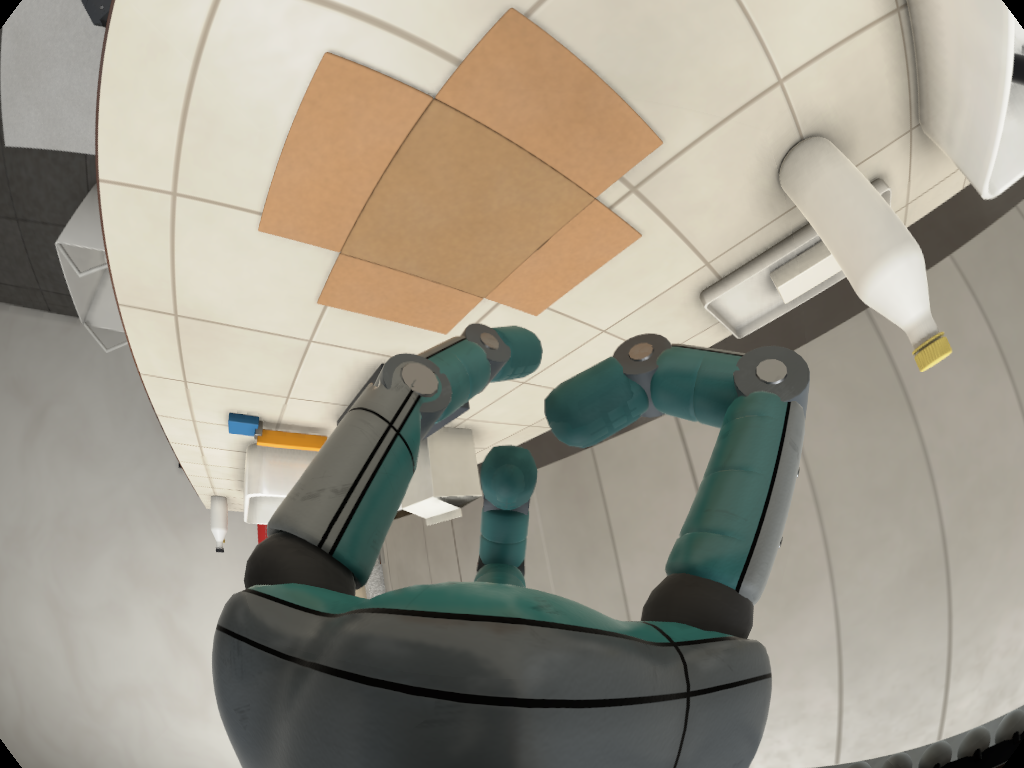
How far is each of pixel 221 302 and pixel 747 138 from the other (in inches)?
18.10

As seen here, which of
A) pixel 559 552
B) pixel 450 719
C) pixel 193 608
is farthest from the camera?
pixel 193 608

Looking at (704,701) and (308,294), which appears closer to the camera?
(704,701)

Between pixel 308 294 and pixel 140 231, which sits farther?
pixel 308 294

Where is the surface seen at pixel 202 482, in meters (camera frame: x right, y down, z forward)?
(-0.870, 0.277, 0.778)

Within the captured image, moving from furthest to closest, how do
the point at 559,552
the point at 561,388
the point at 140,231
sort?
the point at 559,552, the point at 140,231, the point at 561,388

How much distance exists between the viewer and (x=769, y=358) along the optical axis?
0.223ft

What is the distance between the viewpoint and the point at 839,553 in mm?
372

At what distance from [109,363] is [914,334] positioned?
249.6 cm

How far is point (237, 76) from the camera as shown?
11.3 cm

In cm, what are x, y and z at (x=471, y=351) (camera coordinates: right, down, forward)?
(-1.1, -0.9, 10.3)

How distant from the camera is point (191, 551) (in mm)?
1127

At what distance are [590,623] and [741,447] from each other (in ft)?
0.148

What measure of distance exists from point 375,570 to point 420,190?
172.6 cm

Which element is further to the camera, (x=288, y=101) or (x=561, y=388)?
(x=288, y=101)

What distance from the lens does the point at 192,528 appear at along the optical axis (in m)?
1.176

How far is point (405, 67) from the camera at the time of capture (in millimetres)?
143

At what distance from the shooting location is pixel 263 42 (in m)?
0.102

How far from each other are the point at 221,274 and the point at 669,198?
1.224ft

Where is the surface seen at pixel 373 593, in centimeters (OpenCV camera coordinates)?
(-63.3, 95.7, 145.2)

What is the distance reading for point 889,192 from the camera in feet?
0.702

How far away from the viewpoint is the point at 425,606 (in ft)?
0.092

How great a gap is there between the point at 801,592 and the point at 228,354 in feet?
2.800
